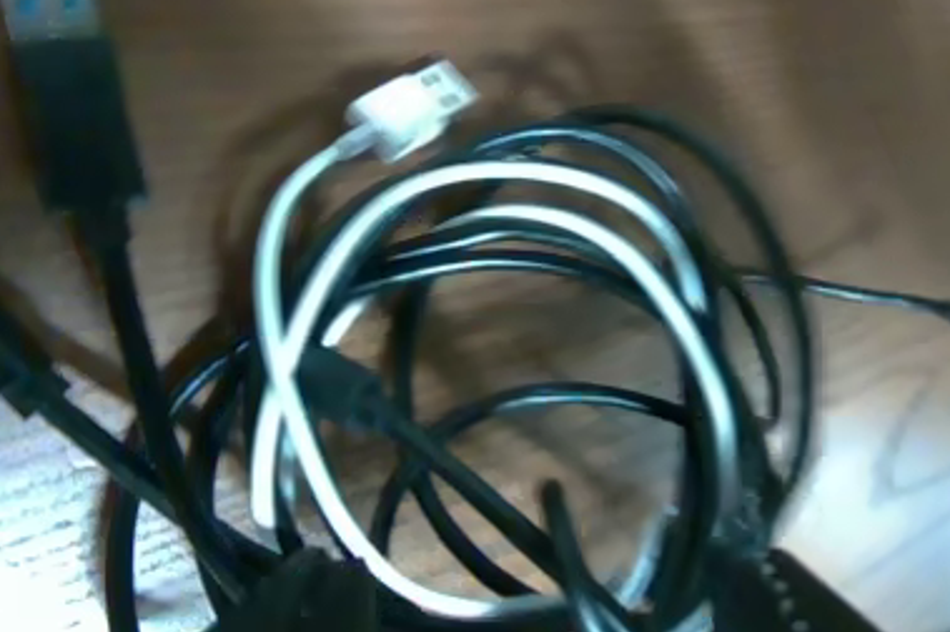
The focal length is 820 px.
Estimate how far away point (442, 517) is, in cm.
18.1
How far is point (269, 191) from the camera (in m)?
0.159
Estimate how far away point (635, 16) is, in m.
0.219
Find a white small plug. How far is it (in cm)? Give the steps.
Location: (409, 106)
Edge pixels: (397, 79), (432, 142)
Apparent span = sqrt((432 - 397)^2 + (142 - 79)^2) = 72 px
Real span ≈ 1.5 cm
Distance from the camera = focal length * real span / apparent span = 820 * 1.5 / 72 = 17.1 cm
